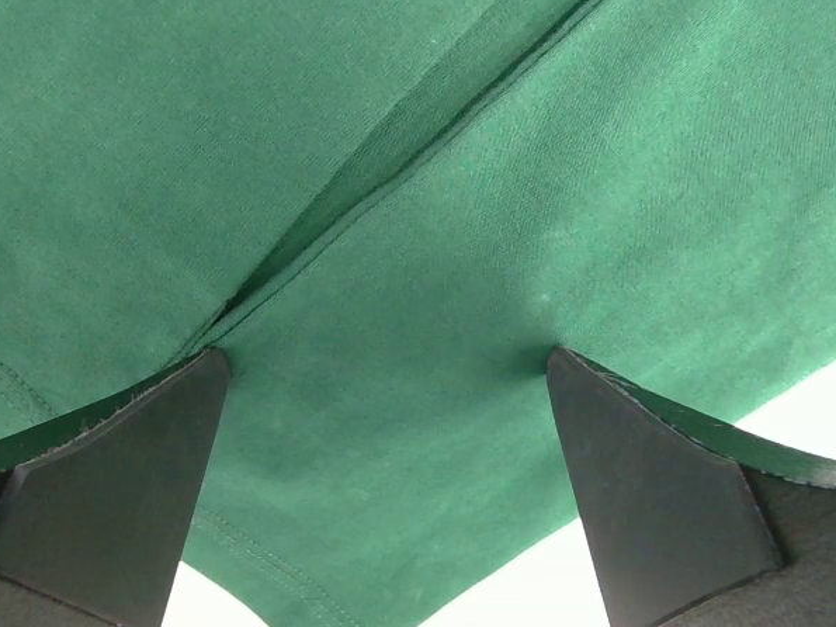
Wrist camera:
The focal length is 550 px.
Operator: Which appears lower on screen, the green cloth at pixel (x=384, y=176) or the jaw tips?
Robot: The jaw tips
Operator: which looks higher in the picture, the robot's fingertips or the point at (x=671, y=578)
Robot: The robot's fingertips
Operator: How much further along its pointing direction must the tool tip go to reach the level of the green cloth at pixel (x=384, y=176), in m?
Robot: About 0.020 metres
